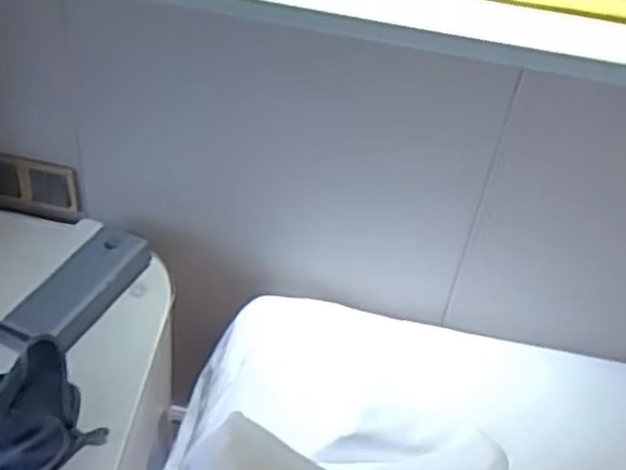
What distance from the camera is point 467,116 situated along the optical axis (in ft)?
3.356

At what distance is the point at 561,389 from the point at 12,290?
0.831m

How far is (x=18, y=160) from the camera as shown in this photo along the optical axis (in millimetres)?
1213

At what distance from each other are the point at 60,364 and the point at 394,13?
0.661 m

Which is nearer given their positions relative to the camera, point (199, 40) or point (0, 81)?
point (199, 40)

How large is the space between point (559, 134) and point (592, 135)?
1.63 inches

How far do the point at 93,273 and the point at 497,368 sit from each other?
2.022 feet

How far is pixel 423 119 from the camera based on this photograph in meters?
1.044

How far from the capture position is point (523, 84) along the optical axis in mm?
958

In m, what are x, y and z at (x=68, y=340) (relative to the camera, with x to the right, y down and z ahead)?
(-0.341, 0.147, 1.045)

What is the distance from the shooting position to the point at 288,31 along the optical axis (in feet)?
3.168

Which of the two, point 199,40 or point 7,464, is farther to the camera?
point 199,40

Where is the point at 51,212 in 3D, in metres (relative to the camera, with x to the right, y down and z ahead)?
(-0.429, -0.036, 1.231)

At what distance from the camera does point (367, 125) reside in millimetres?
1081

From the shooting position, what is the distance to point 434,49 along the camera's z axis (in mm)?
940

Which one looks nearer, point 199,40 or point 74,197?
point 199,40

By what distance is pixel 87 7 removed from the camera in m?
1.036

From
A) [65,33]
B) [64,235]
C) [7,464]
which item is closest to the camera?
[7,464]

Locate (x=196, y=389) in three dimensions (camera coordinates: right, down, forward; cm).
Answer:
(-18.4, 24.4, 118.7)

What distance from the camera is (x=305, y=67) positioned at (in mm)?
1017

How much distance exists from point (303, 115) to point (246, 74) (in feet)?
0.333

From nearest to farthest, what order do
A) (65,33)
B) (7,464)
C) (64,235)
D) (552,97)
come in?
(7,464) → (552,97) → (65,33) → (64,235)

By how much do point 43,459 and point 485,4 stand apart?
2.631ft
